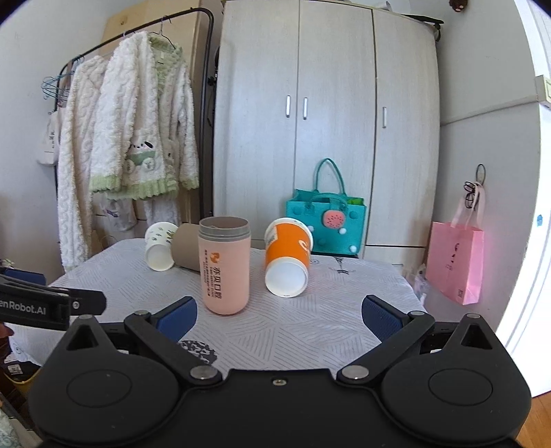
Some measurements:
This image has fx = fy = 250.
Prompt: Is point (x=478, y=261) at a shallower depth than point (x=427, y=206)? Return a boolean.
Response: True

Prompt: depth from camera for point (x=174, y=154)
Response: 0.946 m.

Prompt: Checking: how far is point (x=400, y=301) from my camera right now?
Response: 0.349 m.

